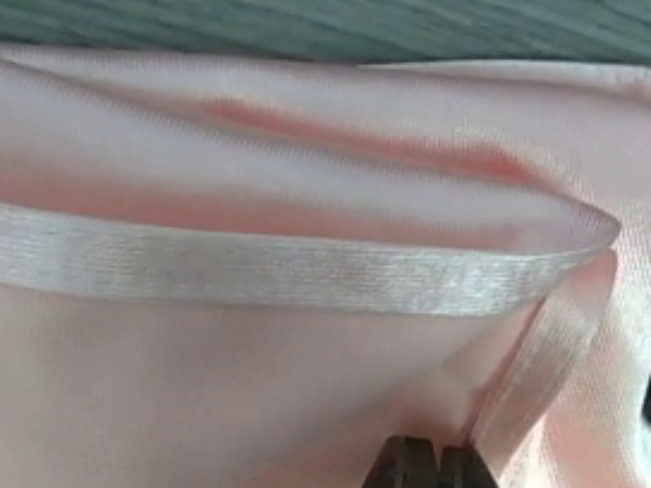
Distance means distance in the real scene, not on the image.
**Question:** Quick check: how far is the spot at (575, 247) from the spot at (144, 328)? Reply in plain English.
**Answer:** roughly 61 millimetres

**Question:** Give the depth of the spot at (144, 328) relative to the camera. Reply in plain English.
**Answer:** It's roughly 128 millimetres from the lens.

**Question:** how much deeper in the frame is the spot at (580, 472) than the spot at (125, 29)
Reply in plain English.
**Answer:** Just about 23 millimetres.

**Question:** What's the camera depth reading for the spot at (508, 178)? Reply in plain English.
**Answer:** About 137 millimetres from the camera.

